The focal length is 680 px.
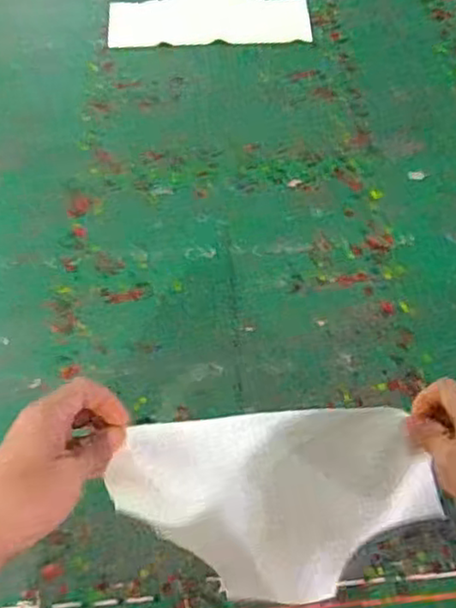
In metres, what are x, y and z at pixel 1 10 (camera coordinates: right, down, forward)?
(-0.356, -0.461, 1.050)

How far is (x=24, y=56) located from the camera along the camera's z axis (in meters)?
0.984

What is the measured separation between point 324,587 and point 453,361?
260mm

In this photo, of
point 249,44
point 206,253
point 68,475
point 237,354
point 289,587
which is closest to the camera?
point 68,475

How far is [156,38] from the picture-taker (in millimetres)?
996

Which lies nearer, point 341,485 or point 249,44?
point 341,485

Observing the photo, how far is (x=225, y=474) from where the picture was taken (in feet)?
1.757

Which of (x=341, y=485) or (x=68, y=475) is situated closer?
(x=68, y=475)

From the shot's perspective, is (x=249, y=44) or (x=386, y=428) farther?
(x=249, y=44)

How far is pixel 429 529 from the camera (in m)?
0.592

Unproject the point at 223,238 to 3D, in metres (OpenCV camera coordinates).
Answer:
(-0.005, -0.075, 0.772)

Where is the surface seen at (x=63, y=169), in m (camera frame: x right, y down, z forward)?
(-0.204, -0.168, 0.837)

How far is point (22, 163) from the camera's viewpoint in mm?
845

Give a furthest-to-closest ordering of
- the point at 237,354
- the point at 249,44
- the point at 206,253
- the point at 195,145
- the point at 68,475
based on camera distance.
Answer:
the point at 249,44 → the point at 195,145 → the point at 206,253 → the point at 237,354 → the point at 68,475

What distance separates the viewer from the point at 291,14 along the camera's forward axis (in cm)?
102.4

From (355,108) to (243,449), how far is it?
1.798ft

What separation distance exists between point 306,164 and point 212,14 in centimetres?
34.7

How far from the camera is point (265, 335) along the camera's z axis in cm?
70.6

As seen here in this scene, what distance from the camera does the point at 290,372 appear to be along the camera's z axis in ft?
2.237

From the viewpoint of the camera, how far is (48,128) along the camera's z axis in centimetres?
88.0

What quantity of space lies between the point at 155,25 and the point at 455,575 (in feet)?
2.764

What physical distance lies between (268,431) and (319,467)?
0.056 metres

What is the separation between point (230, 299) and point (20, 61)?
1.725 ft
